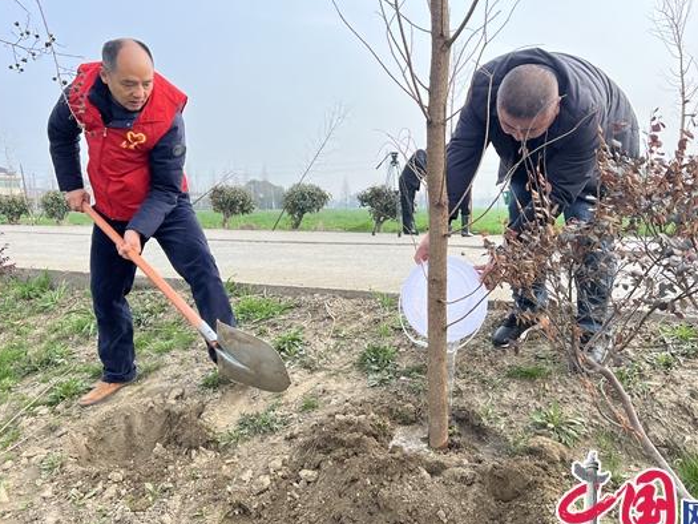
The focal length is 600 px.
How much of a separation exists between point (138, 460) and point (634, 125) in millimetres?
3039

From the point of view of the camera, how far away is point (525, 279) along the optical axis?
1.90m

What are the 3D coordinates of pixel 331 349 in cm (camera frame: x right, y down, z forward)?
(-10, 51, 356)

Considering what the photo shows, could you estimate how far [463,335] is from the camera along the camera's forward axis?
280 centimetres

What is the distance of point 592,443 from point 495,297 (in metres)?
1.67

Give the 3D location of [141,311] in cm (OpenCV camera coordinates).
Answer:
(-158, 38, 463)

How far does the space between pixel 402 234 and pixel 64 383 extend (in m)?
7.95

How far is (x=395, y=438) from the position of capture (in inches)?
103

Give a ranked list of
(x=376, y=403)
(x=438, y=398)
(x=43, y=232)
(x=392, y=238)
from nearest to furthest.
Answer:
(x=438, y=398)
(x=376, y=403)
(x=392, y=238)
(x=43, y=232)

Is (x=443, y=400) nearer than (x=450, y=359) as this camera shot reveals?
Yes

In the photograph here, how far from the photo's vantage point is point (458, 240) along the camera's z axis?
9.68m

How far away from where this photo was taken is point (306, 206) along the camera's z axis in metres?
15.0

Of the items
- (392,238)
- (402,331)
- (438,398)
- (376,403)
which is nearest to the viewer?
(438,398)

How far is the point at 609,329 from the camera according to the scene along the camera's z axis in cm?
197

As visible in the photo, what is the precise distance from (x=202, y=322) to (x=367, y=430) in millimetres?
1014

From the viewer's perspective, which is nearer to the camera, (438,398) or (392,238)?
(438,398)

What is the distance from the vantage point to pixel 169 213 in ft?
10.6

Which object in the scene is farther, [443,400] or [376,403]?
[376,403]

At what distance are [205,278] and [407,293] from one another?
1077 millimetres

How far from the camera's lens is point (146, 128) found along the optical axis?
9.77ft

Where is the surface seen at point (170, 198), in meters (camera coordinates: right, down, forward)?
(-0.92, -0.33, 3.12)

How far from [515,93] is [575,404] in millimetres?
1399

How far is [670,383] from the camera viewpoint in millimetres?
2755
